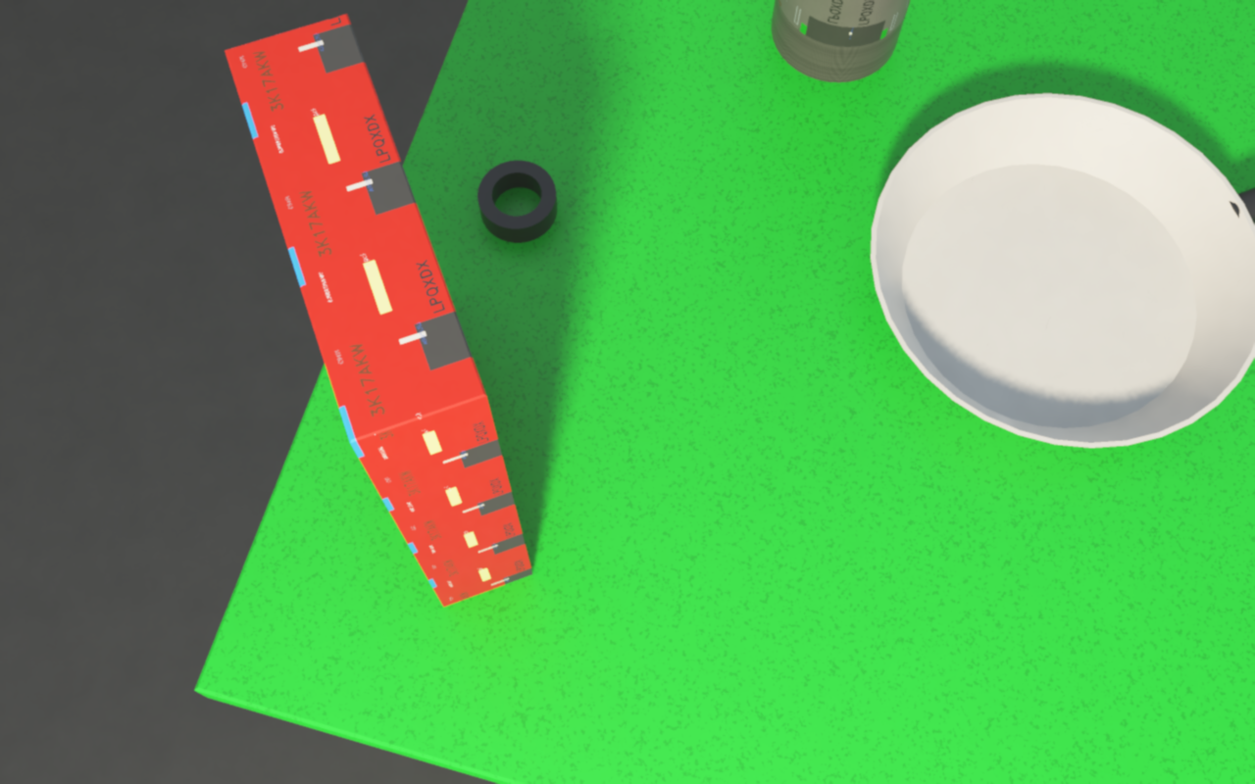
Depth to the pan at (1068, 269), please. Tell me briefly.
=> Somewhere near 852 millimeters.
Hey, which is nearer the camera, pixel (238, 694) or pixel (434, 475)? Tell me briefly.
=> Pixel (434, 475), it seems.
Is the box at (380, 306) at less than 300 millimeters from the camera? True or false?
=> false
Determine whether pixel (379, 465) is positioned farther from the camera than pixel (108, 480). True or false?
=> false
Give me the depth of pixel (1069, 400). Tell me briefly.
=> It's about 819 millimeters away.
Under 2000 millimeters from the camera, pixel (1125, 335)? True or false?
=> true
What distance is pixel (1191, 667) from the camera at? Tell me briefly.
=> Around 762 millimeters.
